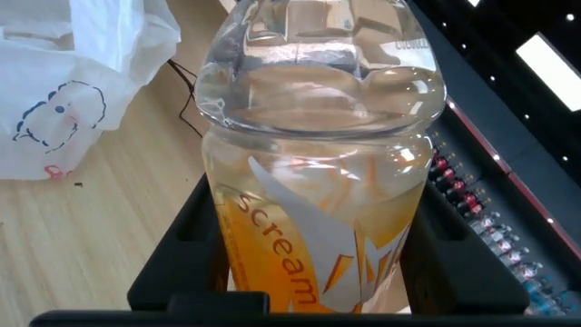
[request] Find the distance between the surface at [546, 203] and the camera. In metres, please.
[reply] ~1.46 metres
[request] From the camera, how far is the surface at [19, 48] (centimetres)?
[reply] ~17 centimetres
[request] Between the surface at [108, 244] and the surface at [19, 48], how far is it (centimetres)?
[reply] ~14 centimetres
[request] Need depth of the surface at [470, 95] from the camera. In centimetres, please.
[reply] ~164 centimetres
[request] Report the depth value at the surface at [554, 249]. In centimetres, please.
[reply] ~152 centimetres
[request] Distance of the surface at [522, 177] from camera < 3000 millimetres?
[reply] yep
